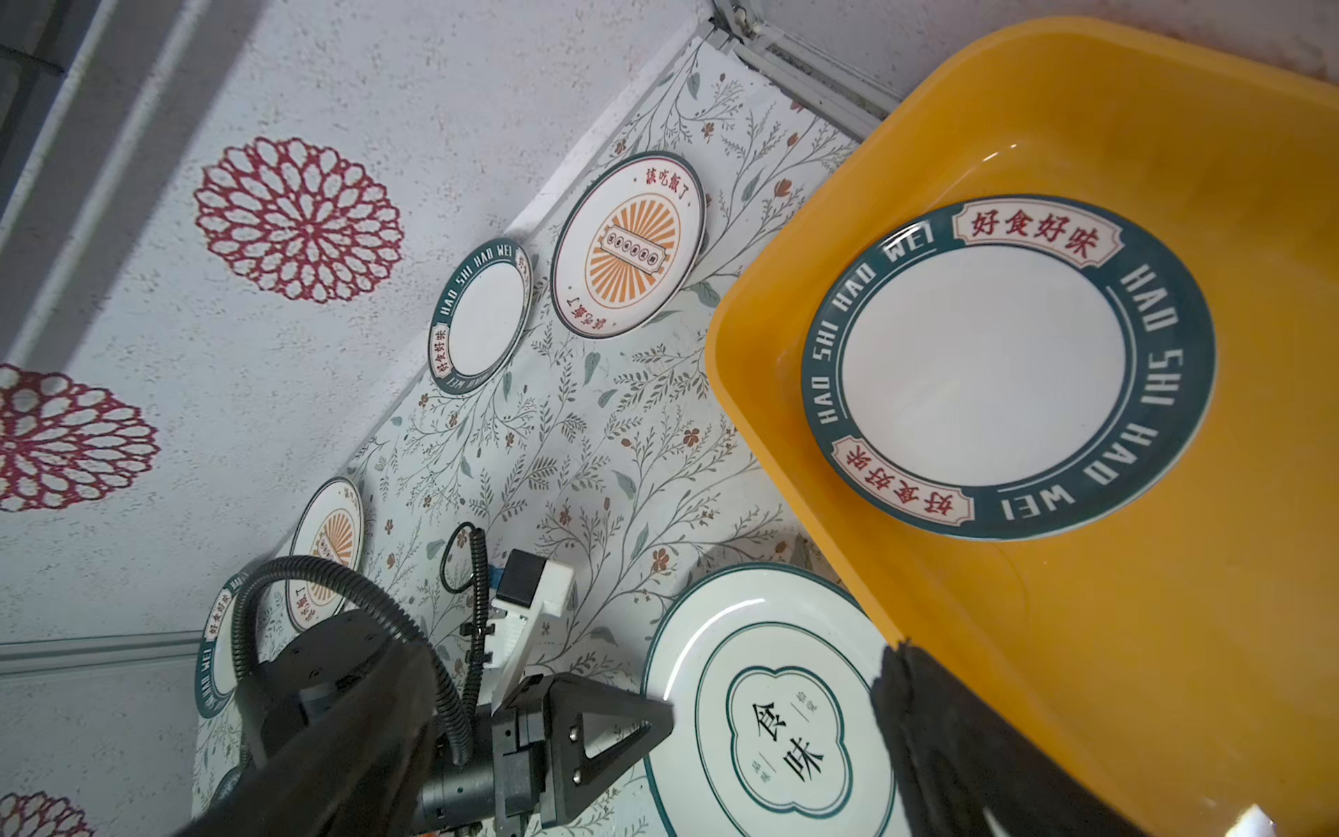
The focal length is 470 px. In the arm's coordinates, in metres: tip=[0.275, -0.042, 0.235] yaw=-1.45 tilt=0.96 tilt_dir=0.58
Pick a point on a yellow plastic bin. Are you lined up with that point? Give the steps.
Yellow plastic bin: at (1146, 635)
Spot straight below the gripper: (865, 622)
Gap right in the image ≈ 0.116 m
Gap up in the image ≈ -0.003 m
Image right, in the arm's axes = (cos(yaw), sin(yaw)) = (cos(-1.45), sin(-1.45)) = (0.121, -0.993)
Image up, in the arm's axes = (-sin(yaw), cos(yaw)) = (0.993, 0.121)
Move = gap right × image right + gap up × image up = 0.116 × (0.121, -0.993) + (-0.003) × (0.993, 0.121) = (0.011, -0.116) m
New position = tip + move = (0.275, -0.042) + (0.011, -0.116) = (0.286, -0.158) m
Distance to move = √(0.011² + (-0.116)²) = 0.117 m
Lined up (within 0.02 m)? 0.117 ≥ 0.02, so no
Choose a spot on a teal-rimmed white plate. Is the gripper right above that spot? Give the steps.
Teal-rimmed white plate: at (769, 762)
Spot straight below the gripper: (865, 622)
Gap right in the image ≈ -0.068 m
Gap up in the image ≈ -0.074 m
Image right, in the arm's axes = (cos(yaw), sin(yaw)) = (cos(-1.45), sin(-1.45)) = (0.121, -0.993)
Image up, in the arm's axes = (-sin(yaw), cos(yaw)) = (0.993, 0.121)
Move = gap right × image right + gap up × image up = -0.068 × (0.121, -0.993) + (-0.074) × (0.993, 0.121) = (-0.082, 0.059) m
New position = tip + move = (0.275, -0.042) + (-0.082, 0.059) = (0.193, 0.017) m
Distance to move = √((-0.082)² + 0.059²) = 0.101 m
Lined up (within 0.02 m)? 0.101 ≥ 0.02, so no
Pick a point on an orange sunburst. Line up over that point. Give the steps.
Orange sunburst: at (644, 216)
Spot straight below the gripper: (865, 622)
Gap right in the image ≈ -0.151 m
Gap up in the image ≈ 0.334 m
Image right, in the arm's axes = (cos(yaw), sin(yaw)) = (cos(-1.45), sin(-1.45)) = (0.121, -0.993)
Image up, in the arm's axes = (-sin(yaw), cos(yaw)) = (0.993, 0.121)
Move = gap right × image right + gap up × image up = -0.151 × (0.121, -0.993) + 0.334 × (0.993, 0.121) = (0.313, 0.190) m
New position = tip + move = (0.275, -0.042) + (0.313, 0.190) = (0.588, 0.148) m
Distance to move = √(0.313² + 0.190²) = 0.366 m
Lined up before moving (within 0.02 m)? 0.366 ≥ 0.02, so no
